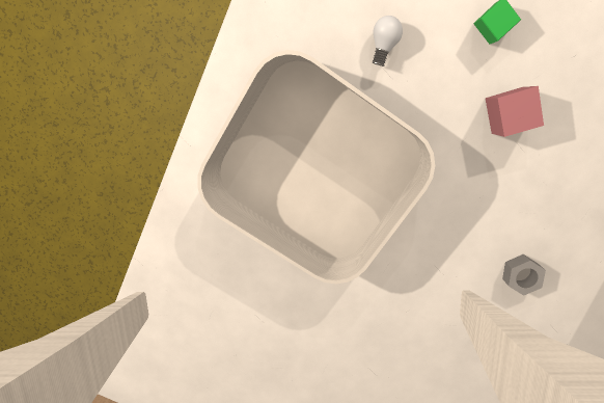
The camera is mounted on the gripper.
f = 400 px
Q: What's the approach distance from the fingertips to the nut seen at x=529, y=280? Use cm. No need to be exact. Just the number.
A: 32
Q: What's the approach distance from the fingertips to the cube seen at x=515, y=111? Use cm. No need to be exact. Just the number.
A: 29
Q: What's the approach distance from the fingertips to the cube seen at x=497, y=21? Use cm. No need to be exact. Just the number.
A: 30
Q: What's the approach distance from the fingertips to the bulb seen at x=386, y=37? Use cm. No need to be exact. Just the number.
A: 30
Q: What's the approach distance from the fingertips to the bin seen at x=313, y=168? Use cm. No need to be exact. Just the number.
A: 33
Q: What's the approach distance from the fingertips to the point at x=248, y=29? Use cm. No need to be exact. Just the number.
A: 34
